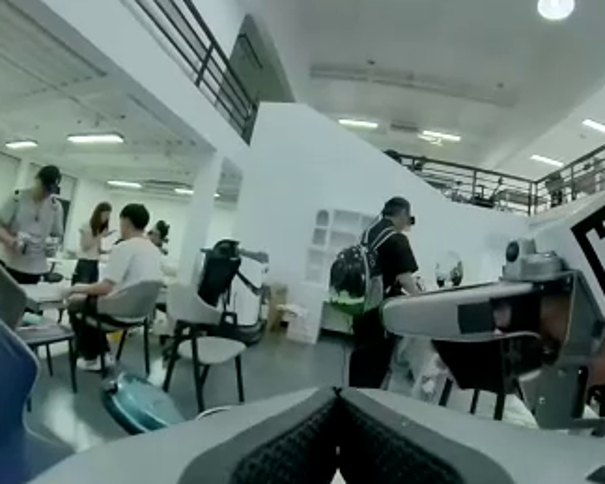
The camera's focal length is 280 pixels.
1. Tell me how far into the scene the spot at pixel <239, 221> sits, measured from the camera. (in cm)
504.9 cm.
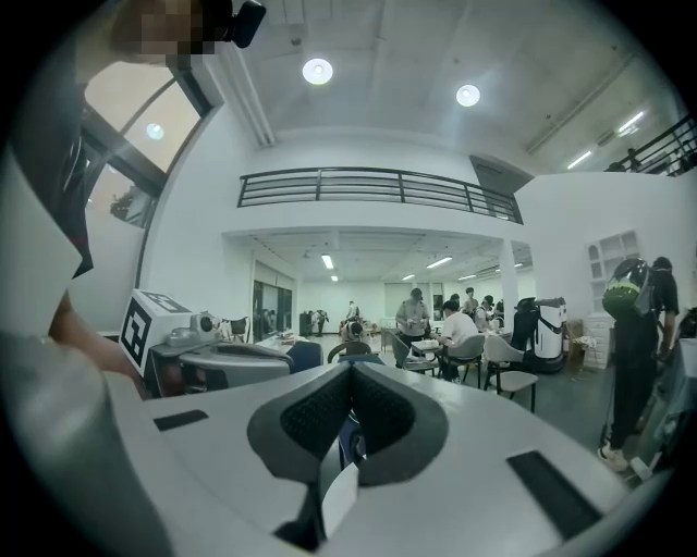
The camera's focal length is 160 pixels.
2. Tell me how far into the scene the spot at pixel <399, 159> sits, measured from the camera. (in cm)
344.5 cm.
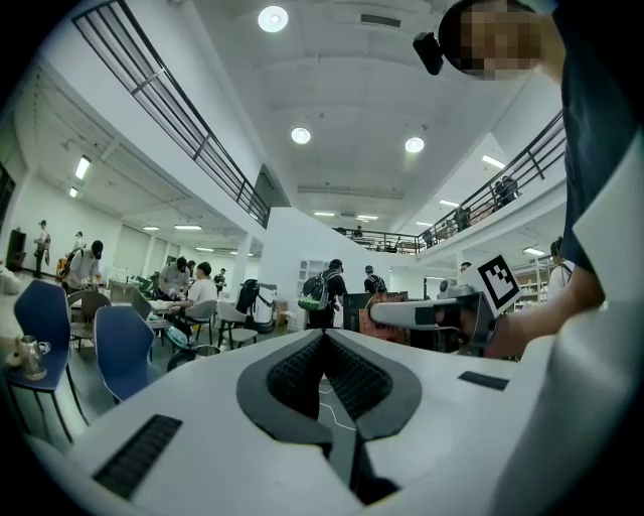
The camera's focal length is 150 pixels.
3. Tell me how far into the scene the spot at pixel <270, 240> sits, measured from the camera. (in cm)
529.3 cm.
